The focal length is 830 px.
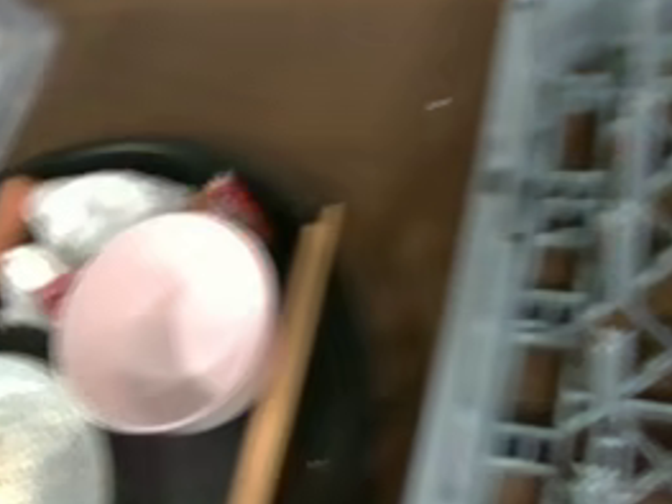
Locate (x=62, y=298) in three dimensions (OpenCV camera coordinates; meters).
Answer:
(-0.161, 0.027, 0.476)

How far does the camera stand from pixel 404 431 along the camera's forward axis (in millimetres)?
409

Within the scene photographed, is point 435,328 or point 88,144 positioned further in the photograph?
point 88,144

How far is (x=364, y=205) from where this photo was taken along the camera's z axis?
0.478 m

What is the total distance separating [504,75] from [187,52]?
0.921ft

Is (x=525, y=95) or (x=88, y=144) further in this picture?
(x=88, y=144)

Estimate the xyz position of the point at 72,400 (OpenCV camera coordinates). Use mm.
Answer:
(-145, 81, 444)

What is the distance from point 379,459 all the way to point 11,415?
8.49 inches

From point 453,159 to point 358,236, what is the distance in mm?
69

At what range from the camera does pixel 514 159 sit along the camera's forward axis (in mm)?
372

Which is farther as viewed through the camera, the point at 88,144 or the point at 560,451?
the point at 88,144

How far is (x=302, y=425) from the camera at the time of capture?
42.1cm

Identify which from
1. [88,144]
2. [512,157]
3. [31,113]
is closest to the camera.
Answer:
[512,157]

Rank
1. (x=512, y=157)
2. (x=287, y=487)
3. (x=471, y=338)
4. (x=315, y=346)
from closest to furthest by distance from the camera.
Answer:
(x=471, y=338) < (x=512, y=157) < (x=287, y=487) < (x=315, y=346)

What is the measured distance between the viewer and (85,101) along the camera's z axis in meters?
0.581

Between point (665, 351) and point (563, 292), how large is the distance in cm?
5.3

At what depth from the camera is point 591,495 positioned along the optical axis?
1.152 ft

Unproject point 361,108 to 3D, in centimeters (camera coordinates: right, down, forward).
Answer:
(1.5, -8.7, 51.2)

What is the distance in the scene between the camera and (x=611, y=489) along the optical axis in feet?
1.163

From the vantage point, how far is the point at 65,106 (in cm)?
58.4

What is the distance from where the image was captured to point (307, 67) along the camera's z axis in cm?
53.9

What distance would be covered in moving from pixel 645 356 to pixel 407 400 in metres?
0.112

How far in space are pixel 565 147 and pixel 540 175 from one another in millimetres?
28
